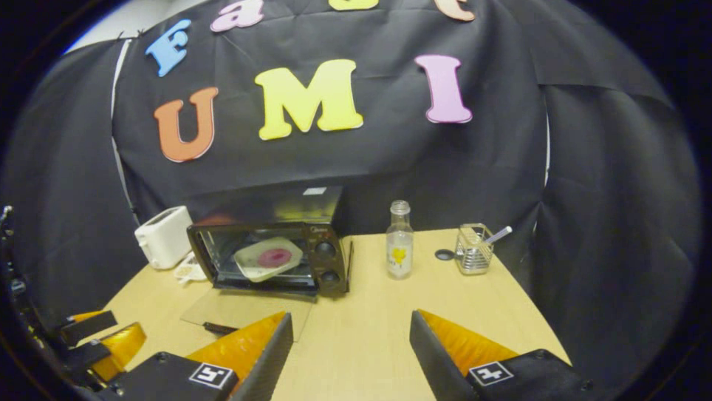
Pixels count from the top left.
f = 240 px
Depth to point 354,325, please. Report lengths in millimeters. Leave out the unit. 370
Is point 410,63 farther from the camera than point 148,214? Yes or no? No.
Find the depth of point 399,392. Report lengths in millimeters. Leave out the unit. 222
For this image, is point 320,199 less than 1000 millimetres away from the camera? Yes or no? Yes.
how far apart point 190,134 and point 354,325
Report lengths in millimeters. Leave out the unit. 895
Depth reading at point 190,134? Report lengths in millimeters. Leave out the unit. 704
